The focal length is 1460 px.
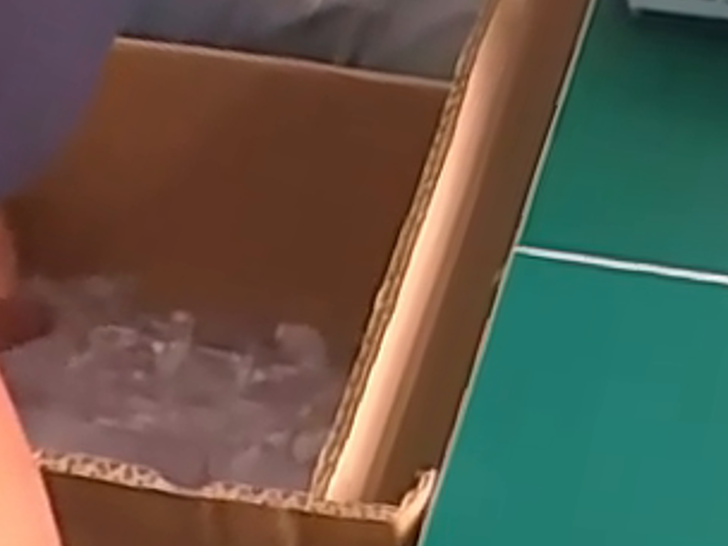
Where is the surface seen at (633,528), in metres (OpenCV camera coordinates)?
(0.070, 0.066, 0.377)

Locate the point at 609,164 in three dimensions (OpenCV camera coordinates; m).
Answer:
(0.087, -0.038, 0.512)

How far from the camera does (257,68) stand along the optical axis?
0.74 meters

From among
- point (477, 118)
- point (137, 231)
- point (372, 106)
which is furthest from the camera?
point (137, 231)

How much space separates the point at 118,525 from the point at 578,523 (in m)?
0.12

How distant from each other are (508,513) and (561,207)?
0.529ft

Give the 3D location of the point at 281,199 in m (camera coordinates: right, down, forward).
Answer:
(-0.044, -0.039, 0.788)

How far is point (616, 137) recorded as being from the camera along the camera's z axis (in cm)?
50.6

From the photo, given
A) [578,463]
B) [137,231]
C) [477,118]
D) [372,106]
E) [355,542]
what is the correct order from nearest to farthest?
[355,542] → [578,463] → [477,118] → [372,106] → [137,231]

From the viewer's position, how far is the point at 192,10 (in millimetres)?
818

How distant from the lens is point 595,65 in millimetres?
493

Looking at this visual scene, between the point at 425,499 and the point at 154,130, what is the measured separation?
0.45 m

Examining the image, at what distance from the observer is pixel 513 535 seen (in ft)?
1.28

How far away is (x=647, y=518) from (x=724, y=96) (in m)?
0.17

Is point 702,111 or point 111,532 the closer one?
point 111,532

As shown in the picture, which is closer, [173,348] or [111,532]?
[111,532]

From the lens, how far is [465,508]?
404 millimetres

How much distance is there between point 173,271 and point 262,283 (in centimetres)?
5.7

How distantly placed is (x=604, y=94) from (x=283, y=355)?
42.9 centimetres

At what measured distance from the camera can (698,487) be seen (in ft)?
1.24

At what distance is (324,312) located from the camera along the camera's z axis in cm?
88.5

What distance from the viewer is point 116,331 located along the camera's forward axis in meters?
0.91

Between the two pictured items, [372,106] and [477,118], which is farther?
[372,106]
